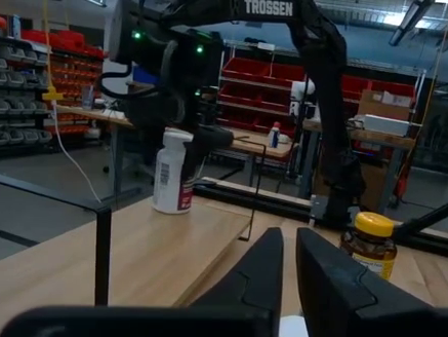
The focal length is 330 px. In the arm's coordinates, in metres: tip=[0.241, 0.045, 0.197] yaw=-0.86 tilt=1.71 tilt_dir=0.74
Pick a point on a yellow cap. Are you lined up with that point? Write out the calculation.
Yellow cap: at (374, 224)
Spot straight below the gripper: below the image
Offset right in the image ≈ 0.138 m
Offset up in the image ≈ 0.289 m
Image right, in the arm's axes = (cos(yaw), sin(yaw)) = (cos(-0.86), sin(-0.86)) = (0.652, -0.758)
Image up, in the arm's axes = (-sin(yaw), cos(yaw)) = (0.758, 0.652)
Move = offset right · image right + offset up · image up = 0.138 · (0.652, -0.758) + 0.289 · (0.758, 0.652) = (0.309, 0.084) m
New position = tip + move = (0.241, 0.045) + (0.309, 0.084) = (0.550, 0.129) m
Length of the move = √(0.309² + 0.084²) = 0.320 m
Lined up (within 0.02 m)? 0.320 ≥ 0.02, so no
